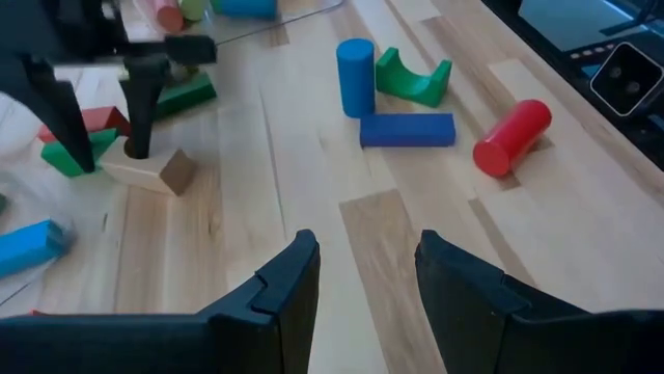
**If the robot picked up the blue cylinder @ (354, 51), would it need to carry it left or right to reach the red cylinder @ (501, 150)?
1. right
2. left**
1. right

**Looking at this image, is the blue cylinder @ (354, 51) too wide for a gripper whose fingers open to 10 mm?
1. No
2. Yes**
2. Yes

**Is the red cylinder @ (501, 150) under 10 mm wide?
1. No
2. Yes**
1. No

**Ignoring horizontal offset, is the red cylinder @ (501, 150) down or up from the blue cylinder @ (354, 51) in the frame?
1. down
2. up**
1. down

